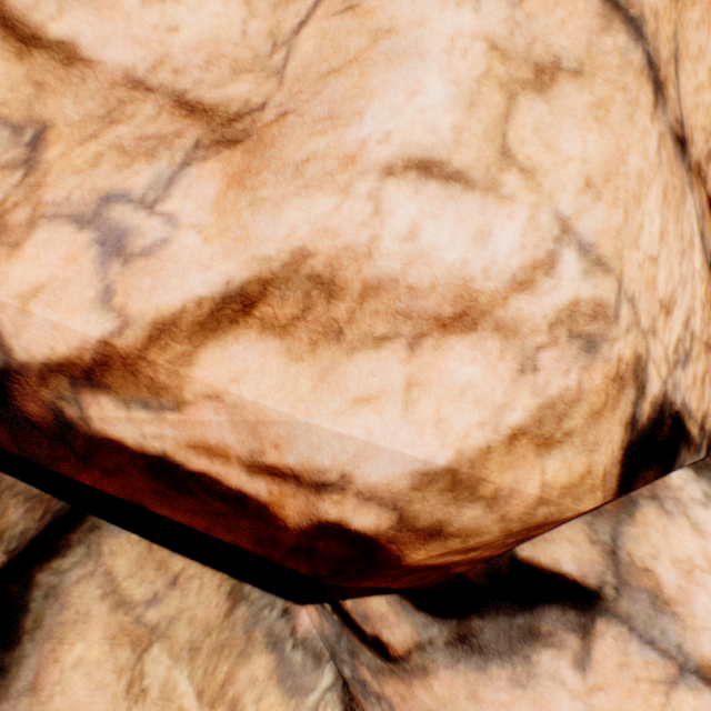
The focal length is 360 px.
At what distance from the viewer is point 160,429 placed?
6.84 feet

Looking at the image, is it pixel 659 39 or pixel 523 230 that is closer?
pixel 523 230

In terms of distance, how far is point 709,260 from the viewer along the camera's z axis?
346 cm

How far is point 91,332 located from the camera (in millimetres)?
1908

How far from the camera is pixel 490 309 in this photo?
2078 millimetres

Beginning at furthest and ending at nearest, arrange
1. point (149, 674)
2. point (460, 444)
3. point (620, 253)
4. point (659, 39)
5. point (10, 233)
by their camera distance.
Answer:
point (149, 674)
point (659, 39)
point (620, 253)
point (10, 233)
point (460, 444)

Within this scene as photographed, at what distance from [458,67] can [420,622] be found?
447 centimetres

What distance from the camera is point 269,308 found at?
198 centimetres

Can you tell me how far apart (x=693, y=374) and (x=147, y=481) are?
14.6 feet

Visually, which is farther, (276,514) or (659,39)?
(659,39)

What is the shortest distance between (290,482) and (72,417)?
1440 mm

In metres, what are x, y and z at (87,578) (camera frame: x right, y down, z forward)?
(-3.06, 2.54, 4.05)

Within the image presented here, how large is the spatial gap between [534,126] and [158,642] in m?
5.89

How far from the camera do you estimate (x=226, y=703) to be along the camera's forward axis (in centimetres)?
374

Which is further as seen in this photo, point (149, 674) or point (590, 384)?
point (149, 674)

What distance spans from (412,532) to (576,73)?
3.22m

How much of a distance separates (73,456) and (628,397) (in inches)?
150

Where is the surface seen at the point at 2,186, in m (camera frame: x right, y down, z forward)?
(-2.20, -1.06, 2.21)

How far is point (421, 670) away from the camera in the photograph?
3354 millimetres

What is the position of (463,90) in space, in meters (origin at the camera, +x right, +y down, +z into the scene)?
(0.66, -1.60, 2.15)

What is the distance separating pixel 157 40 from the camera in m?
2.47

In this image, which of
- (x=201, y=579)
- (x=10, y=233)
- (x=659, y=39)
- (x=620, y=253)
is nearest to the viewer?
(x=10, y=233)

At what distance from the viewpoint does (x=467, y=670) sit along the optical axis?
317 cm
